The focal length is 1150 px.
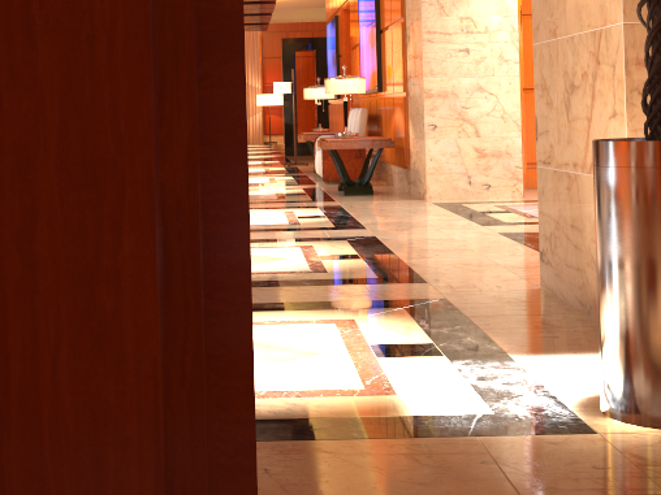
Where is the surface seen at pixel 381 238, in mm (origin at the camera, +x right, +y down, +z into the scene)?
(353, -69, 8172)

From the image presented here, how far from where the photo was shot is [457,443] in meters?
3.19

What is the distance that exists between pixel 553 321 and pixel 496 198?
664cm

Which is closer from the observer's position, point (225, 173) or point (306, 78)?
point (225, 173)

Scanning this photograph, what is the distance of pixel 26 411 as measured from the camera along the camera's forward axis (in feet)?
1.86

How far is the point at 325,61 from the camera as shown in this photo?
79.2 feet

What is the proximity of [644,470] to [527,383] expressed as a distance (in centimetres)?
91

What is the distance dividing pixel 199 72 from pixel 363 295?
5096mm

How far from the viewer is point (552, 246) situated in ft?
18.3

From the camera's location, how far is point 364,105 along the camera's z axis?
16.2 metres

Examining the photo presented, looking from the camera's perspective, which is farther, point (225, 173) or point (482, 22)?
point (482, 22)

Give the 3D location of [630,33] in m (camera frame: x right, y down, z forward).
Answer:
(1.13, -0.81, 4.40)

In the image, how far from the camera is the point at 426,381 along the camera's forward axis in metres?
3.90

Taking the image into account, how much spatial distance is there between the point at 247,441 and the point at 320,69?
78.2 ft

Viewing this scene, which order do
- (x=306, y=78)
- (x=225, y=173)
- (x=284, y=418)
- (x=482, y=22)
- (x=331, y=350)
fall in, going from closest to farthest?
(x=225, y=173) → (x=284, y=418) → (x=331, y=350) → (x=482, y=22) → (x=306, y=78)

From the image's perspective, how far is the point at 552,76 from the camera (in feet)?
17.7

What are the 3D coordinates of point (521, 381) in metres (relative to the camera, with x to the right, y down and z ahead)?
(0.61, 0.42, 3.89)

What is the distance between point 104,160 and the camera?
1.83 feet

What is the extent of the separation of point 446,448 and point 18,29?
8.88 feet

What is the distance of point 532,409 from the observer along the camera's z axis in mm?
3529

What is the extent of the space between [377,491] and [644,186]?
1.14 m

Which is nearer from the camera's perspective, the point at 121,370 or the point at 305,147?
the point at 121,370

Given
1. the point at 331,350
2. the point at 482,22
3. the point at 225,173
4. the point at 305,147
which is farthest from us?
the point at 305,147
